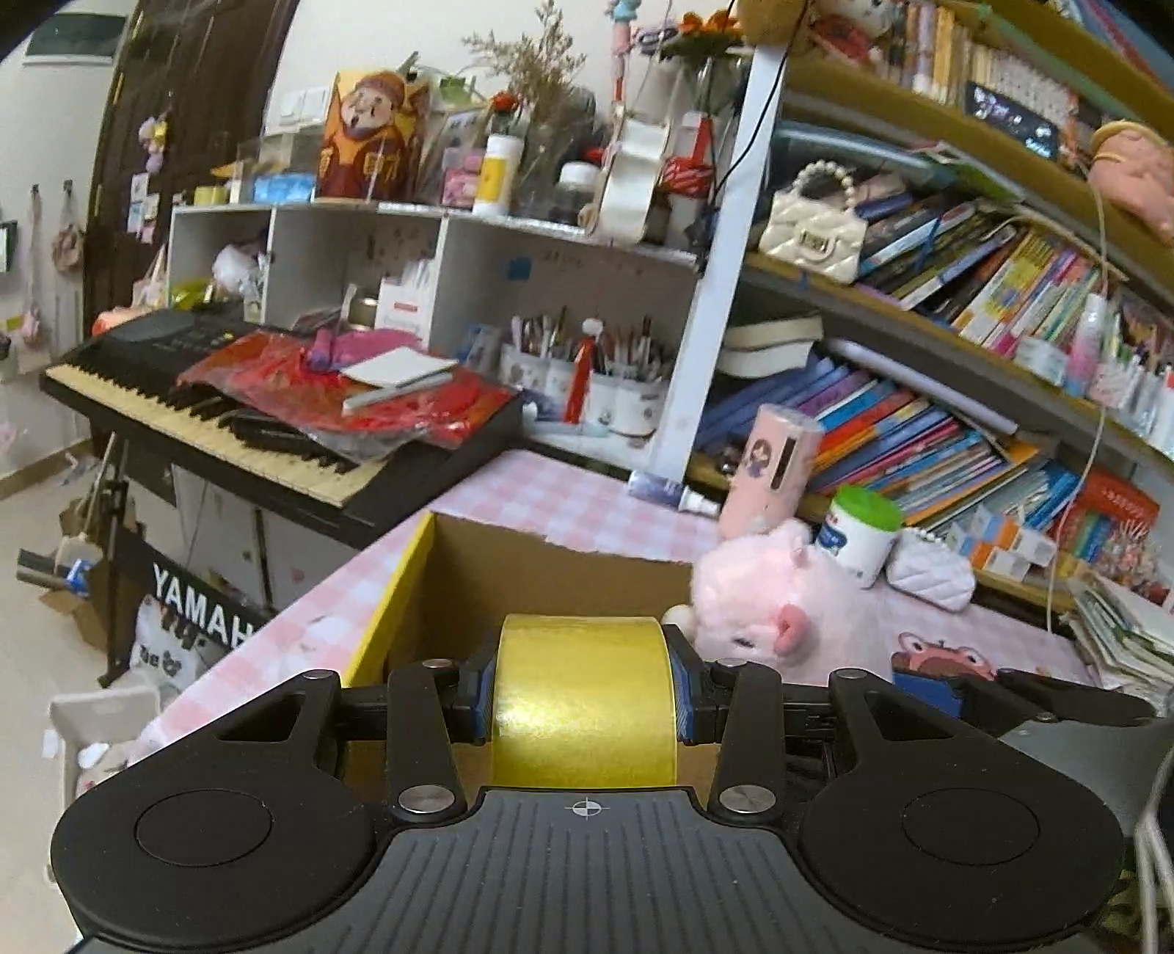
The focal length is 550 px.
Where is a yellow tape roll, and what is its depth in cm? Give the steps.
Position in the image: (585, 705)
Endpoints: (493, 700), (675, 705)
Size in the image = √((675 − 493)² + (705 − 700)²) = 182 px
Actual size ≈ 3.6 cm
Distance from the camera = focal length × actual size / size in the image = 550 × 3.6 / 182 = 10.9 cm
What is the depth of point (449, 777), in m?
0.06
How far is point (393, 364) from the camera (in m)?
0.73
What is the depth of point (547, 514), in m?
0.62
